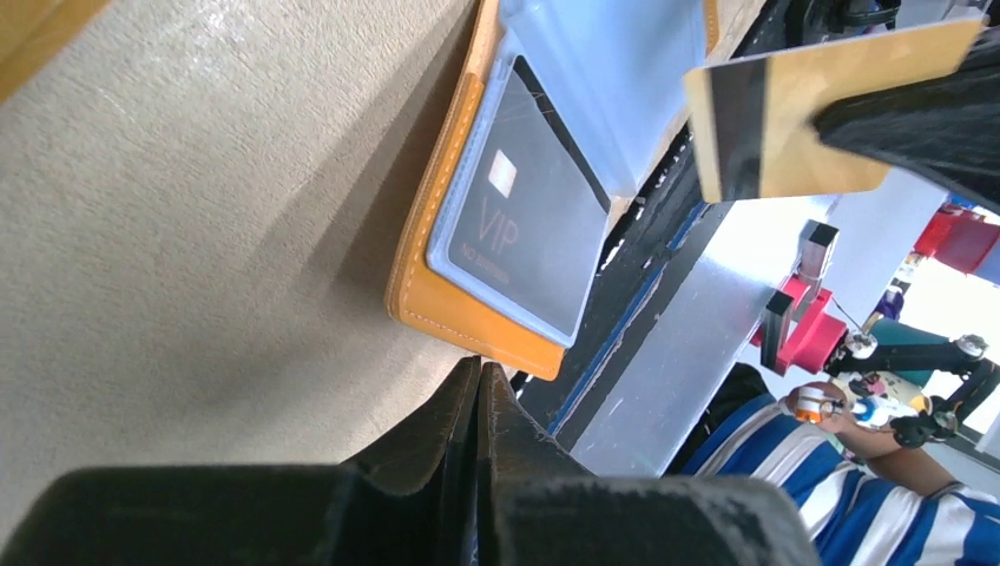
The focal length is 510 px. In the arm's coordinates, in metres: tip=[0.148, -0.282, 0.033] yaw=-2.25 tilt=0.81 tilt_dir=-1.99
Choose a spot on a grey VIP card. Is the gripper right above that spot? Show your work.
Grey VIP card: at (532, 217)
Where the gripper would land: (419, 323)
Error right in the picture: about 0.025 m
Error up in the picture: about 0.039 m
Picture right, in the arm's axes = (cos(yaw), sin(yaw)) = (cos(-2.25), sin(-2.25)) = (-0.628, -0.778)
Picture up, in the arm's axes = (-sin(yaw), cos(yaw)) = (0.778, -0.628)
Move = error right * picture right + error up * picture up = 0.025 * (-0.628, -0.778) + 0.039 * (0.778, -0.628) = (0.015, -0.044) m
Goal = tip + move = (0.148, -0.282) + (0.015, -0.044) = (0.163, -0.326) m
Distance to move = sqrt(0.015^2 + (-0.044)^2) = 0.046 m
Lined up (within 0.02 m)? 0.046 >= 0.02, so no
